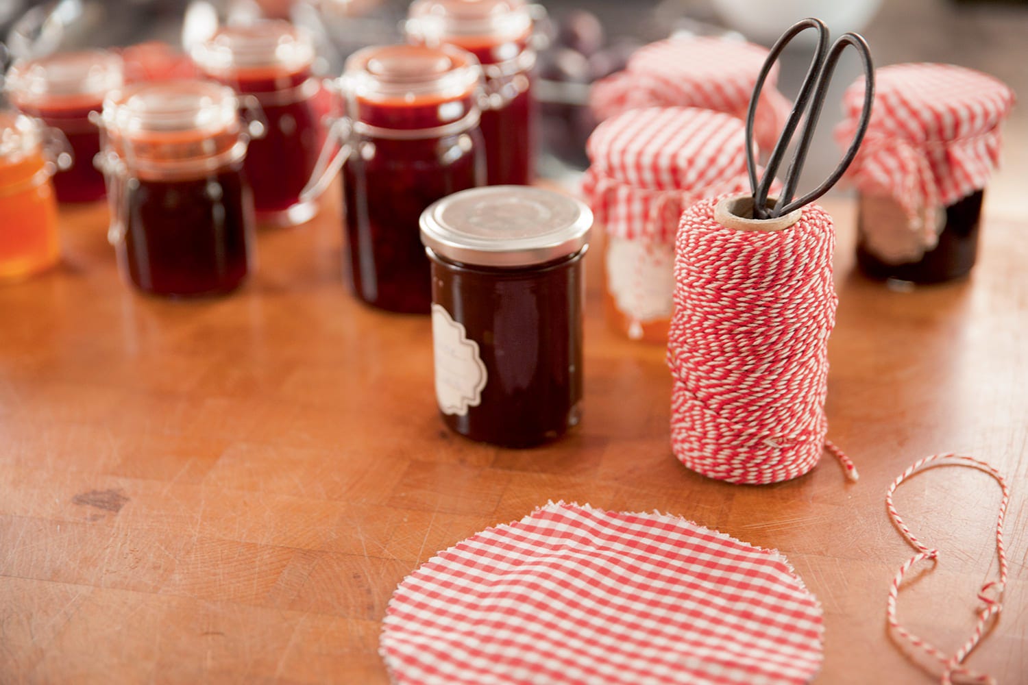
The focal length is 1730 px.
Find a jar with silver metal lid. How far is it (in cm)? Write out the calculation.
Pixel: (507, 312)
Opposite edges: (505, 186), (511, 444)
Apparent size = √((511 - 505)² + (444 - 186)²) = 258 px
Real size ≈ 11.9 cm
Distance = focal length × real size / apparent size = 1730 × 11.9 / 258 = 79.8 cm
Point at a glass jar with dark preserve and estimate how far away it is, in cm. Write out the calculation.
Pixel: (403, 162)
Opposite edges: (380, 306), (421, 47)
Apparent size = √((421 - 380)² + (306 - 47)²) = 262 px
Real size ≈ 13.8 cm
Distance = focal length × real size / apparent size = 1730 × 13.8 / 262 = 91.1 cm
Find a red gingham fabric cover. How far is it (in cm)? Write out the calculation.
Pixel: (696, 83)
Opposite edges: (597, 81), (791, 104)
Apparent size = √((791 - 597)² + (104 - 81)²) = 195 px
Real size ≈ 10.9 cm
Distance = focal length × real size / apparent size = 1730 × 10.9 / 195 = 96.7 cm
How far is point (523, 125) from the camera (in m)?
1.05
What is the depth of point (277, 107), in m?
1.02
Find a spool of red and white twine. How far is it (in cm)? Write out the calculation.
Pixel: (752, 341)
Opposite edges: (750, 483), (752, 199)
Apparent size = √((752 - 750)² + (483 - 199)²) = 284 px
Real size ≈ 12.3 cm
Distance = focal length × real size / apparent size = 1730 × 12.3 / 284 = 74.9 cm
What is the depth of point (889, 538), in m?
0.75
